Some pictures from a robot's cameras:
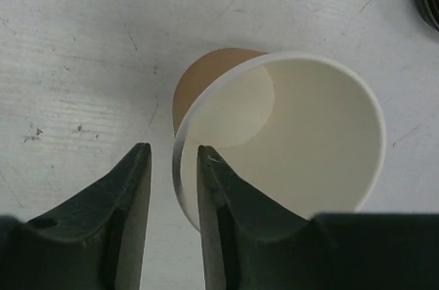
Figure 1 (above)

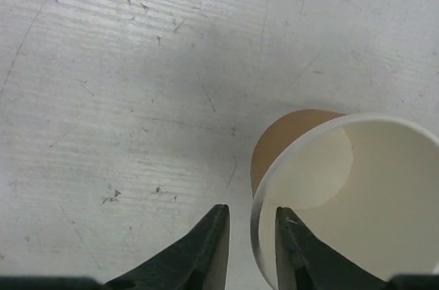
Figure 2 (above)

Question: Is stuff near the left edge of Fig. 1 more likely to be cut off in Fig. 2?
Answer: no

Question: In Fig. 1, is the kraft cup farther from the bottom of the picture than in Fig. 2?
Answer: yes

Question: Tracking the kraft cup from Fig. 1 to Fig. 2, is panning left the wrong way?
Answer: yes

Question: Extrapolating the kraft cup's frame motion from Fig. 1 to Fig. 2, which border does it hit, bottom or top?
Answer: bottom

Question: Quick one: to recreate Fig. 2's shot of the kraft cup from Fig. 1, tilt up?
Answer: yes

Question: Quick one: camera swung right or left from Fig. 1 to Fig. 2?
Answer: left

